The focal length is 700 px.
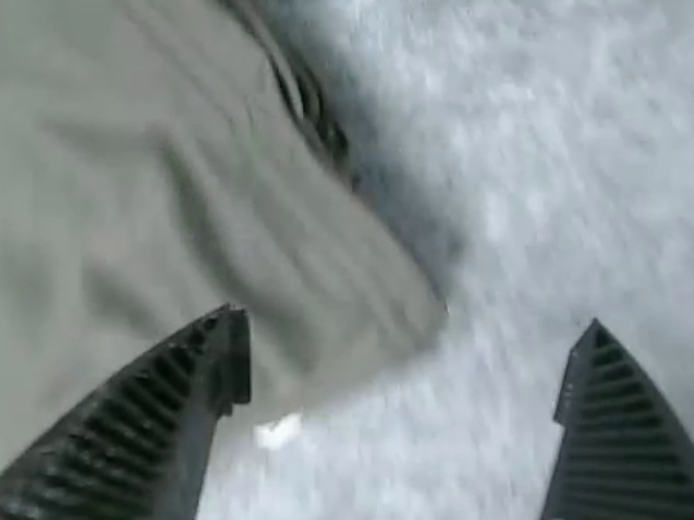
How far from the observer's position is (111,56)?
195 mm

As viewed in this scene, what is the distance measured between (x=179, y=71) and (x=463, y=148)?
0.085 m

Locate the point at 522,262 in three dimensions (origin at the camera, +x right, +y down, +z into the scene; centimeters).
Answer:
(5.2, 0.1, 21.3)

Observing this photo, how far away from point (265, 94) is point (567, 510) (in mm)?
141

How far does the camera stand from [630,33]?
0.191 meters

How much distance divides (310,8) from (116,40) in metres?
0.056

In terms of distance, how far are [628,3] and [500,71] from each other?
0.117 feet

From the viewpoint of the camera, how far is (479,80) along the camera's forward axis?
197 millimetres

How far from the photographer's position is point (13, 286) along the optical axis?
0.222m

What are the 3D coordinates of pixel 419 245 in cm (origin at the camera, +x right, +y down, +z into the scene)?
(2.2, -0.4, 21.2)

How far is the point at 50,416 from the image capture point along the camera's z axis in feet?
0.779

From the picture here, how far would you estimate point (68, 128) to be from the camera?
0.665 feet

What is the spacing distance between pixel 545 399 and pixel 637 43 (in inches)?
4.29

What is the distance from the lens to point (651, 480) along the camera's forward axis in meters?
0.093

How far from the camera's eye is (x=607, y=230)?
0.209m

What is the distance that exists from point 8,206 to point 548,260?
166 mm

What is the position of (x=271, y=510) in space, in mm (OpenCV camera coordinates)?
(-27, 88, 249)

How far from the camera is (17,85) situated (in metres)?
0.199
